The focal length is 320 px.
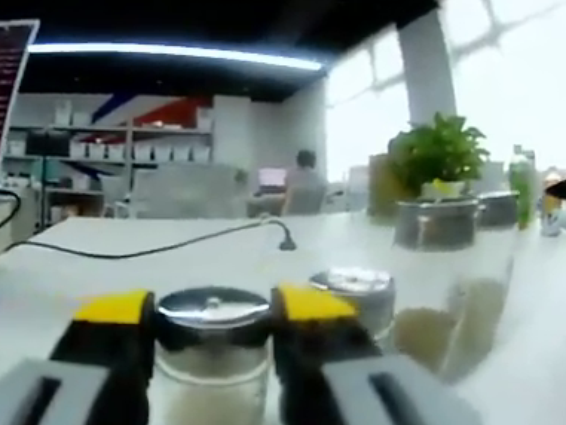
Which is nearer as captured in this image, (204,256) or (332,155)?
(204,256)

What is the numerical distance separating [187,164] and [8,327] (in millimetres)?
1502

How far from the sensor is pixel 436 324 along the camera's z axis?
0.532 feet

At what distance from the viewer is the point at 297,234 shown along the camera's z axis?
0.850 meters

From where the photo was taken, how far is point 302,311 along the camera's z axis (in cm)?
9.5

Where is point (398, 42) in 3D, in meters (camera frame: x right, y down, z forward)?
(1.412, -1.800, 2.960)

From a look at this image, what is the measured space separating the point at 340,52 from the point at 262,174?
2.174 metres

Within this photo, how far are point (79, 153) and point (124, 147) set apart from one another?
79.6cm

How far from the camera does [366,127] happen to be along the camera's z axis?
3.799 m

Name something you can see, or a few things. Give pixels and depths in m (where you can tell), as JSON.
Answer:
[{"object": "clear seasoning bottle", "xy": [211, 413]}, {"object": "white table", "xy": [61, 299], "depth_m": 0.274}, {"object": "black cable", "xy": [177, 244]}]

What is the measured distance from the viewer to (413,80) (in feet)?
9.503

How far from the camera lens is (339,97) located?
4.258m

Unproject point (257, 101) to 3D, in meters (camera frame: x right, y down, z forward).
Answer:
(-0.443, -2.076, 5.575)

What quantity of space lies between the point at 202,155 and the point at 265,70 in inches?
70.77

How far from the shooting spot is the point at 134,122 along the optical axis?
4.623m

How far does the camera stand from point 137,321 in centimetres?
8.1

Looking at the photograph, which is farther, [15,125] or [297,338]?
[15,125]

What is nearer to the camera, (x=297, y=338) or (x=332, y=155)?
(x=297, y=338)
